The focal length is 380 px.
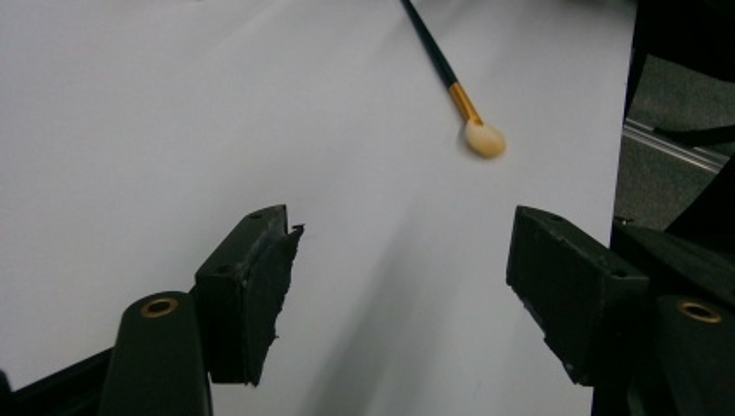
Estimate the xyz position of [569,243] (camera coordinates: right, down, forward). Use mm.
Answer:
(43, 7, 79)

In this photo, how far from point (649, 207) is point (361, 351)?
46.85 inches

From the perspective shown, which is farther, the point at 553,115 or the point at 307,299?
the point at 553,115

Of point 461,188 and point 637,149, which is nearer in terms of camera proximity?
point 461,188

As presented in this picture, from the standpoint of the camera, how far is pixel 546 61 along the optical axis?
0.268 m

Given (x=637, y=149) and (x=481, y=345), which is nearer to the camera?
(x=481, y=345)

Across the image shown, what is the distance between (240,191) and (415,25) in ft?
0.588

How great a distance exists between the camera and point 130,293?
0.496 ft

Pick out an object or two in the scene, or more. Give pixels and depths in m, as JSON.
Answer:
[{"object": "brush", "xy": [451, 73], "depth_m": 0.238}]

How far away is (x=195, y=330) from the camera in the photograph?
6.2 cm

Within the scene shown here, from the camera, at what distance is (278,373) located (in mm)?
143

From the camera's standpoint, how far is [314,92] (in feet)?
0.732

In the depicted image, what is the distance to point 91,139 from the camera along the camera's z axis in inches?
7.38

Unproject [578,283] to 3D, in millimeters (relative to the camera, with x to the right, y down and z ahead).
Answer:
(42, 15, 75)

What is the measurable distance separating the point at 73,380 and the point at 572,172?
231 millimetres

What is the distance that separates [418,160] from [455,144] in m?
0.026

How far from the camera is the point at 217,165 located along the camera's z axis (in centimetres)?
18.8

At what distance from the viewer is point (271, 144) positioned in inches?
7.84
